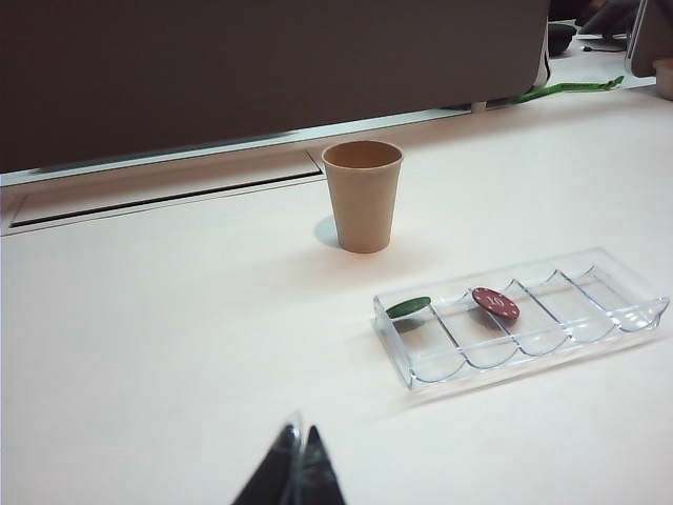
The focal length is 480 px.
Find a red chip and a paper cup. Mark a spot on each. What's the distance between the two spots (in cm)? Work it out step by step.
Red chip: pixel (494, 303), depth ≈ 37.3 cm
Paper cup: pixel (363, 196), depth ≈ 41.6 cm
Offset in the image plane ≈ 13.5 cm
Depth offset = 41.6 - 37.3 = 4.3 cm
Distance = sqrt(offset in the image plane^2 + depth offset^2) = sqrt(13.5^2 + 4.3^2) = 14.2 cm
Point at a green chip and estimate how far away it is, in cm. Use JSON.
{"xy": [409, 307], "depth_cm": 35.8}
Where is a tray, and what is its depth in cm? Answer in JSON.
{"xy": [620, 305], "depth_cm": 37.9}
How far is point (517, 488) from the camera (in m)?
0.26
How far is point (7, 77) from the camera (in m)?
0.57
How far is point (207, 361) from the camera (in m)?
0.35
